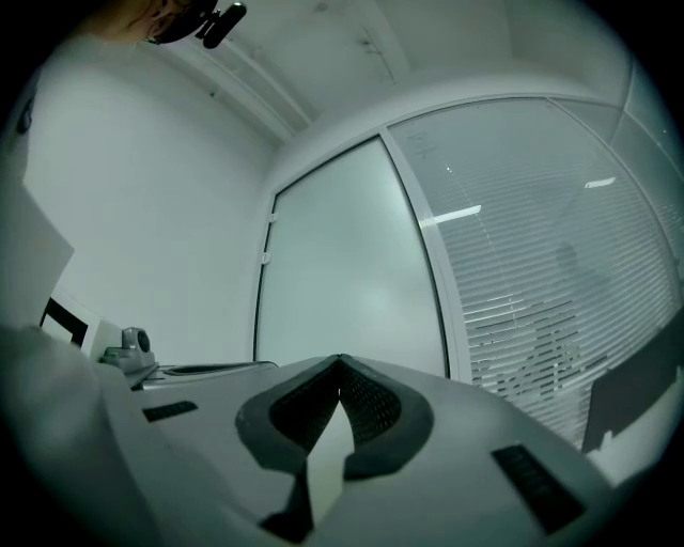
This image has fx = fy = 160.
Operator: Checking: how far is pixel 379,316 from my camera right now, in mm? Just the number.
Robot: 510
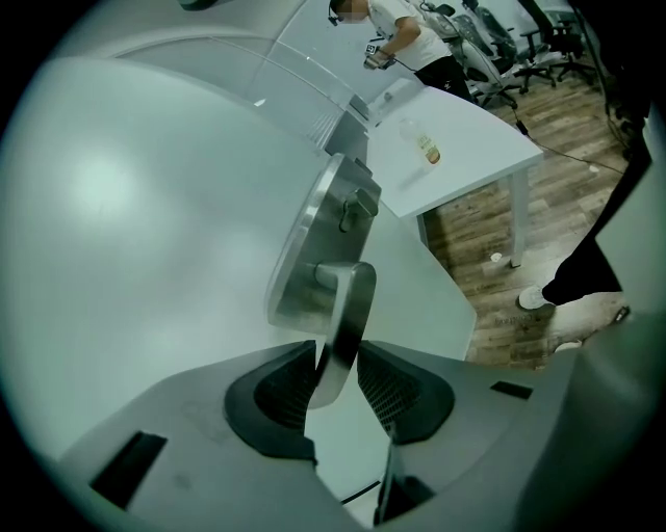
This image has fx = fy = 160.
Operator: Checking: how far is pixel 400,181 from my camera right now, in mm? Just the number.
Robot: 521
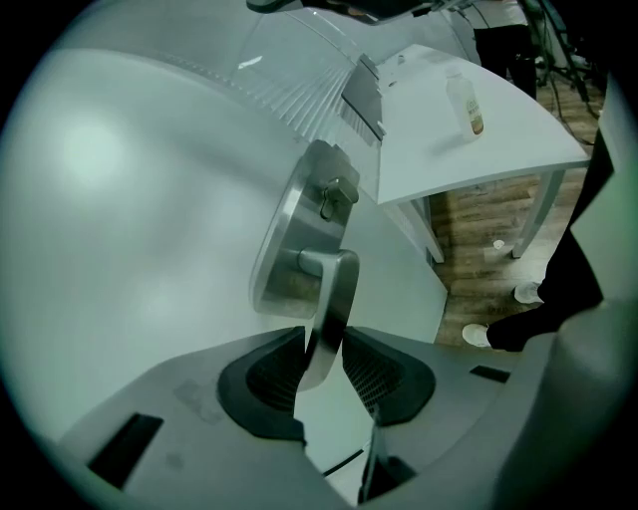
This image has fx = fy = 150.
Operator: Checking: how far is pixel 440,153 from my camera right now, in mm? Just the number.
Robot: 315
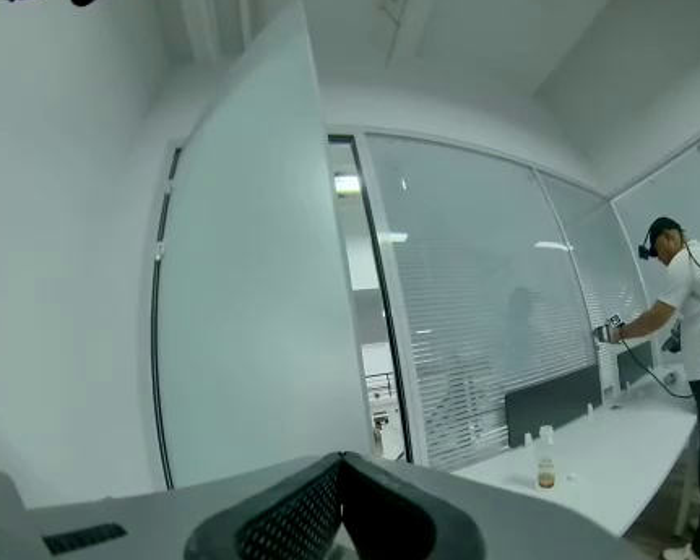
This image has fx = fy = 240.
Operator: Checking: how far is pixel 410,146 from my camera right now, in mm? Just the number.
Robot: 1238
